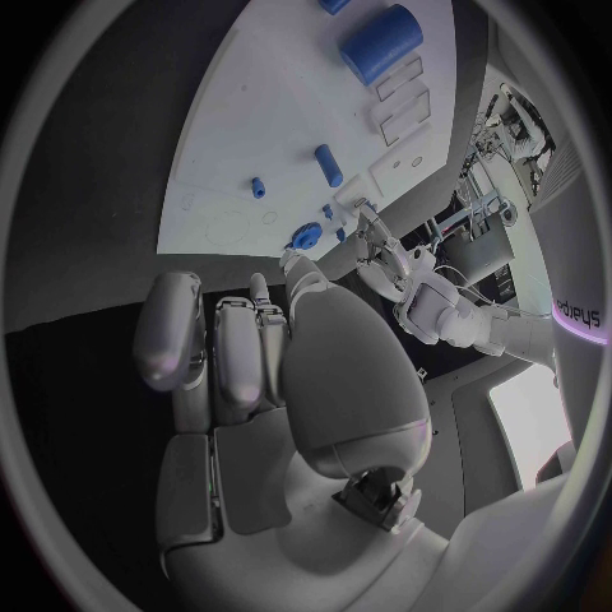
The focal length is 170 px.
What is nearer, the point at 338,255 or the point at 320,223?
the point at 320,223

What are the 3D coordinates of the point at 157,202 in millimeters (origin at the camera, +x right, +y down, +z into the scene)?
(-150, -86, 127)

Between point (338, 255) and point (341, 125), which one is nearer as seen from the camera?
point (341, 125)

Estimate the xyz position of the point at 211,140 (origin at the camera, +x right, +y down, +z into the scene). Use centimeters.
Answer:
(-6.9, -10.0, 9.6)

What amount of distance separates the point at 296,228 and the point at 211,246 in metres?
0.146

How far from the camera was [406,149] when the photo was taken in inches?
7.26

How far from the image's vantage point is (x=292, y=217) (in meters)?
0.259

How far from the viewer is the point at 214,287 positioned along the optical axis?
34.7 cm

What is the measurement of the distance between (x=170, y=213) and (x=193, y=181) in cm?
5.5

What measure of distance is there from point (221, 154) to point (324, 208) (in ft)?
0.616

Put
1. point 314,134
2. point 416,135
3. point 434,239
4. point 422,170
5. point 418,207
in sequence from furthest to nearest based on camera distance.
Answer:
point 434,239, point 418,207, point 422,170, point 416,135, point 314,134

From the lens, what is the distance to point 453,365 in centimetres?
204.3

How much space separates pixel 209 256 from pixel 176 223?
94mm

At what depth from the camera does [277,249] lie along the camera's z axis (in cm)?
32.6

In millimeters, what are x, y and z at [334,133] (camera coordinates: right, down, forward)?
(33, -138, 136)

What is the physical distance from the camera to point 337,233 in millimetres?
365

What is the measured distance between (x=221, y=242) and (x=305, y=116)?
180 mm

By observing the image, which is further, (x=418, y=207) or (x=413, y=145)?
(x=418, y=207)

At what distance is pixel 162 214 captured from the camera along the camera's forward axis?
0.454ft

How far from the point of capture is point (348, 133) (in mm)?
149

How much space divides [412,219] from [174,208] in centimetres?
65.4

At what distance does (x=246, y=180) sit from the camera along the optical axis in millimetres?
147

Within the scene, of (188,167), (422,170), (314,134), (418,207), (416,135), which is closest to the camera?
(188,167)
